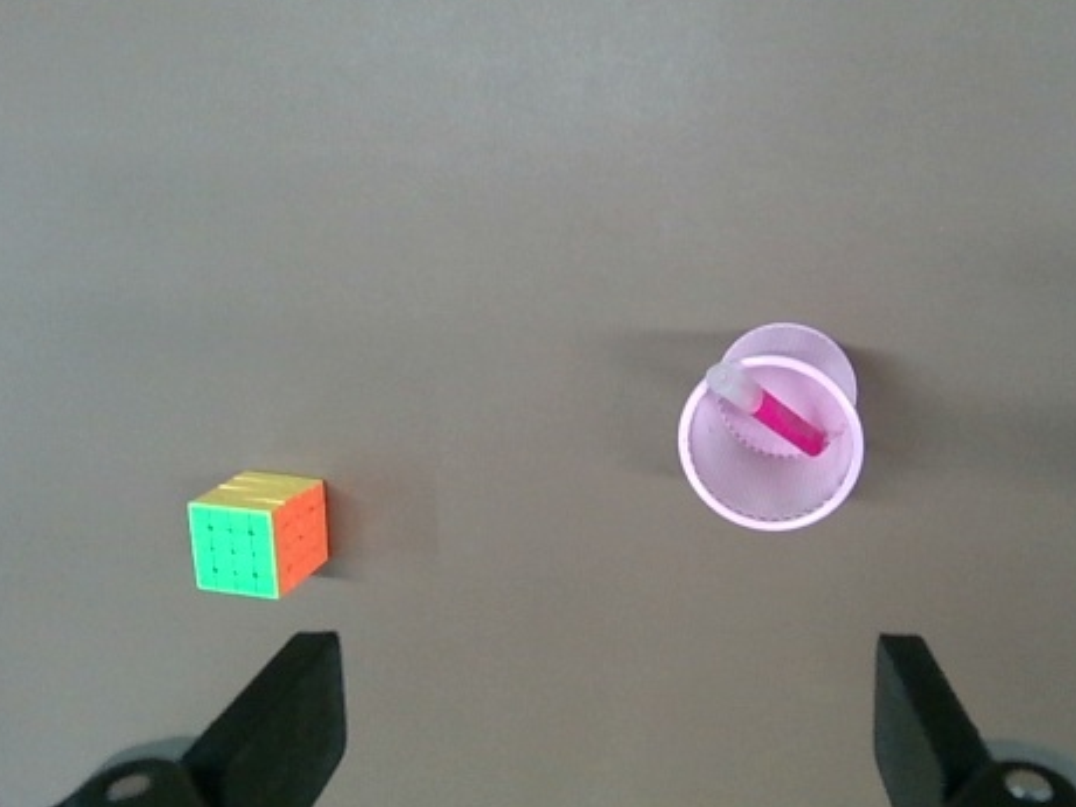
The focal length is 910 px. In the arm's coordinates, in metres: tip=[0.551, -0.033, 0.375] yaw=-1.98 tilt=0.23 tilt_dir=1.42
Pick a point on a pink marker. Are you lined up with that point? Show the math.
Pink marker: pixel (730, 380)
Spot straight below the gripper: (792, 359)
Offset right in the image ~ -0.019 m
Offset up in the image ~ 0.008 m (measured in the arm's xy plane; from this camera angle, the point appears below the landing spot)
Image right, in the arm's axes = (cos(yaw), sin(yaw)) = (cos(-1.98), sin(-1.98)) = (-0.398, -0.917)
Image up, in the arm's axes = (-sin(yaw), cos(yaw)) = (0.917, -0.398)
Move = offset right * image right + offset up * image up = -0.019 * (-0.398, -0.917) + 0.008 * (0.917, -0.398) = (0.015, 0.014) m
Target = tip + move = (0.551, -0.033) + (0.015, 0.014) = (0.566, -0.019) m
Distance to move = sqrt(0.015**2 + 0.014**2) = 0.021 m
Lined up (within 0.02 m)? 0.021 >= 0.02, so no
